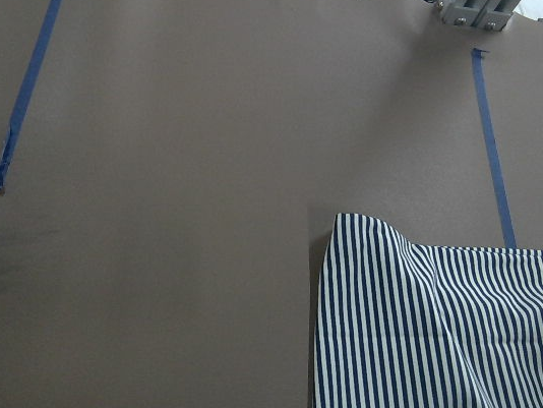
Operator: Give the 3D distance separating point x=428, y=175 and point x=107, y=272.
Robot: Approximately 26.6 cm
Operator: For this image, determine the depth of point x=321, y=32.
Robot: Approximately 45.0 cm
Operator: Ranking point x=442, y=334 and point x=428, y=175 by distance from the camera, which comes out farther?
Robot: Point x=428, y=175
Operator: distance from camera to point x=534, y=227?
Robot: Approximately 39.0 cm
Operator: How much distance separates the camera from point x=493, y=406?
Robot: Approximately 31.8 cm
